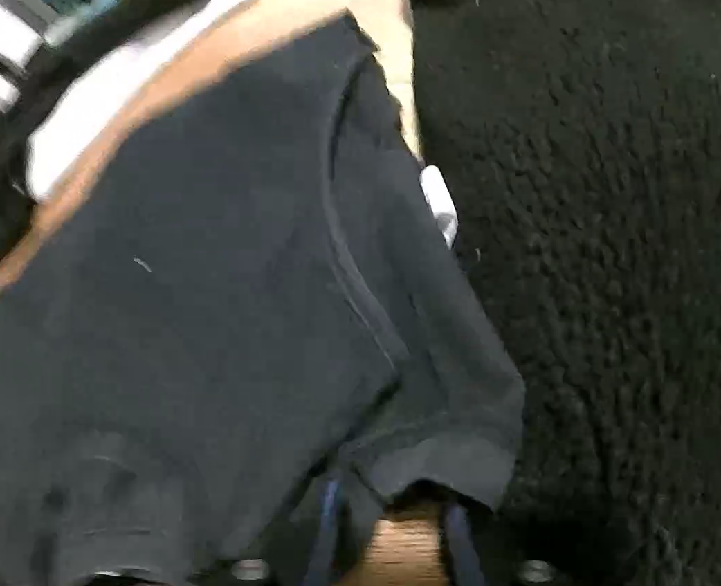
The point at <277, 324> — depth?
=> 15.6cm
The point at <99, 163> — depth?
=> 36.5cm
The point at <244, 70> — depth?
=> 26.3cm
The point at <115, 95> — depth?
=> 38.8cm
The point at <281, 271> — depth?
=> 16.6cm
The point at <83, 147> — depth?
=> 37.5cm
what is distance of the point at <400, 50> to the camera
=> 27.4cm
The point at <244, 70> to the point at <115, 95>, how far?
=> 24.3cm
